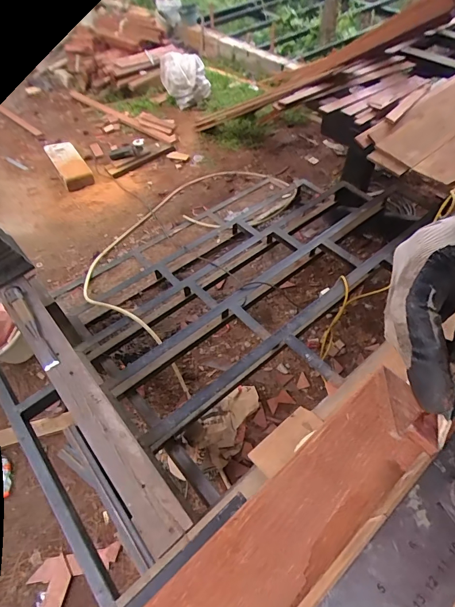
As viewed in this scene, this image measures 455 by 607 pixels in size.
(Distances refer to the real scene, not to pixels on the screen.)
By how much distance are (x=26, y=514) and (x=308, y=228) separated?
1938mm

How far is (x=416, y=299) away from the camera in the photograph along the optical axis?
7.39 inches

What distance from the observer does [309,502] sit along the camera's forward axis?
0.792 feet

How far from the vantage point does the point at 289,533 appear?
0.755ft

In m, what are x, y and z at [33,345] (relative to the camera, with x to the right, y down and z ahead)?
(-0.540, 0.116, 1.004)

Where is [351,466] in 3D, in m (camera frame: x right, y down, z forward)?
(0.087, 0.114, 0.254)

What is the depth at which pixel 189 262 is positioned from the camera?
198.0cm

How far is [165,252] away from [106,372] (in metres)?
0.802

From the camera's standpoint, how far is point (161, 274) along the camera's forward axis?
1.884 metres

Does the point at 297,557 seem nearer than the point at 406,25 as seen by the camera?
Yes

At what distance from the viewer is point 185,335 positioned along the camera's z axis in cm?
134.5

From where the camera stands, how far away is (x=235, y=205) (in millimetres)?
2295

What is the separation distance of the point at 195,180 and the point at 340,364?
1636 millimetres

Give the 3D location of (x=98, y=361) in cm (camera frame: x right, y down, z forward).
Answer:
(-55.0, 24.6, 154.3)

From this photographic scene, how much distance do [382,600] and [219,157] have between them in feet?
9.240

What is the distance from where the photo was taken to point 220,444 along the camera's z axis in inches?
56.66

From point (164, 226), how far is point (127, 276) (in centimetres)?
48.8

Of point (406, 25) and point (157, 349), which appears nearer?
point (157, 349)

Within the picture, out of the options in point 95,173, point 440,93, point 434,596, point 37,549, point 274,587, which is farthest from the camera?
point 95,173

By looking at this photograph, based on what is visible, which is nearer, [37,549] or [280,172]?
[37,549]

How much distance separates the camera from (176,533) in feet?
2.454

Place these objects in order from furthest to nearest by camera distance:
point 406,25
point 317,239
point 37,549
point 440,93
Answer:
point 406,25 > point 440,93 > point 317,239 > point 37,549

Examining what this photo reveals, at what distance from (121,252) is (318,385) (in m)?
1.310
